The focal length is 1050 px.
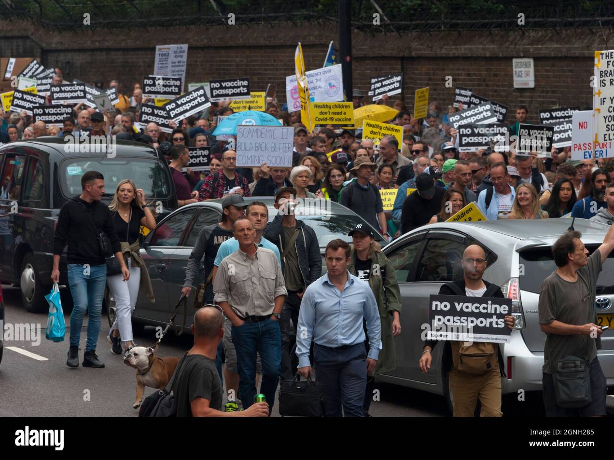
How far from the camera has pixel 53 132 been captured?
63.6ft

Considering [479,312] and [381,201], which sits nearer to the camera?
[479,312]

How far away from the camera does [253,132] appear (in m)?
13.9

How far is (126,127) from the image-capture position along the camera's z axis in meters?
19.5

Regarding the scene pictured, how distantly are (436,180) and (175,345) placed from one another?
158 inches

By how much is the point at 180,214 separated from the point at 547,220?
14.2ft

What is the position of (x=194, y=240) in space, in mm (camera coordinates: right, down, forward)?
(-1177, 113, 11005)

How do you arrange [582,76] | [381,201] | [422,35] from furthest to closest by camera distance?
[422,35] → [582,76] → [381,201]

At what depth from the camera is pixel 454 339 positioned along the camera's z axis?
7022 millimetres

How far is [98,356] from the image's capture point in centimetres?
1094

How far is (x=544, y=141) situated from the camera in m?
15.3

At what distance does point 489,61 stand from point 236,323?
1943 cm

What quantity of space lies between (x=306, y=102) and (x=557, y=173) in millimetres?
6036

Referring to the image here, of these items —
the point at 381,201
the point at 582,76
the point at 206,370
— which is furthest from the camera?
the point at 582,76

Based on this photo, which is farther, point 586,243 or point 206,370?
point 586,243

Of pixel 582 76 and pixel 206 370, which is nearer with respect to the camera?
pixel 206 370

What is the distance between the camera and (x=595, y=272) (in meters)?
7.04

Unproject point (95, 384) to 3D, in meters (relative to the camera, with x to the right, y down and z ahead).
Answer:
(-1.94, 1.41, 9.66)

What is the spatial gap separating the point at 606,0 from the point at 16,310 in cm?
1557

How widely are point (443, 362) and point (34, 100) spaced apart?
17.3m

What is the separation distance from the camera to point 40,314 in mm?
13133

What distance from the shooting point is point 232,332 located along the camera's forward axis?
26.2ft
